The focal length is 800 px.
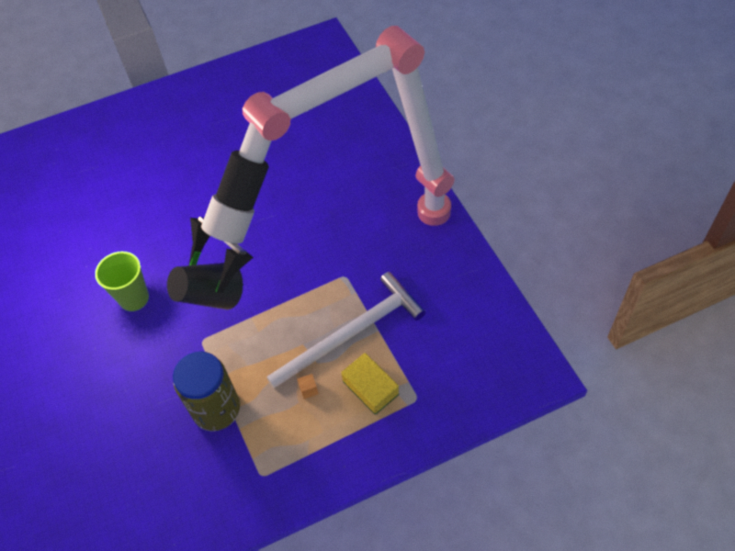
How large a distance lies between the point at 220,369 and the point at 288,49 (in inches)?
37.45

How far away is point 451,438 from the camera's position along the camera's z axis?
1391mm

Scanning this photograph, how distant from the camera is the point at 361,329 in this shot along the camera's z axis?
149.9cm

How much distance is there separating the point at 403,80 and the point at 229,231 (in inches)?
14.41

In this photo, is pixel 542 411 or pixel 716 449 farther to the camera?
pixel 716 449

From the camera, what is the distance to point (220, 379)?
131.6cm

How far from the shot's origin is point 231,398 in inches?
54.23

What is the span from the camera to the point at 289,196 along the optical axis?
170.2 cm

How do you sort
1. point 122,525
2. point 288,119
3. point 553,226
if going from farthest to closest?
1. point 553,226
2. point 122,525
3. point 288,119

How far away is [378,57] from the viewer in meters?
1.210

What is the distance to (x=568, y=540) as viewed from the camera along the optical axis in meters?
2.143

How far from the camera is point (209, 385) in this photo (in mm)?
1305

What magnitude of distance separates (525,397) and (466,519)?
0.887 m

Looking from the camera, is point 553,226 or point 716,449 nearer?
point 716,449

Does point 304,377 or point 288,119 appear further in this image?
point 304,377

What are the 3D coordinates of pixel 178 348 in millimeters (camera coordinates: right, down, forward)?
(-359, 139, 1517)

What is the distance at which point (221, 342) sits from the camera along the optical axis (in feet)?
4.978

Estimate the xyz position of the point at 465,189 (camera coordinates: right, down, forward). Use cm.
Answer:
(34.4, -30.2, 280.6)

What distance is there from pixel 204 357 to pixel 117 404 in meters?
0.246

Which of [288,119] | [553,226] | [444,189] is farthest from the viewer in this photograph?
[553,226]

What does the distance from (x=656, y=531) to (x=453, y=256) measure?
109.1 cm

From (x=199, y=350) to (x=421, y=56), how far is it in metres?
0.687

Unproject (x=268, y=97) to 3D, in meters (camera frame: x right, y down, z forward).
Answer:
(-0.152, -0.273, 1.226)
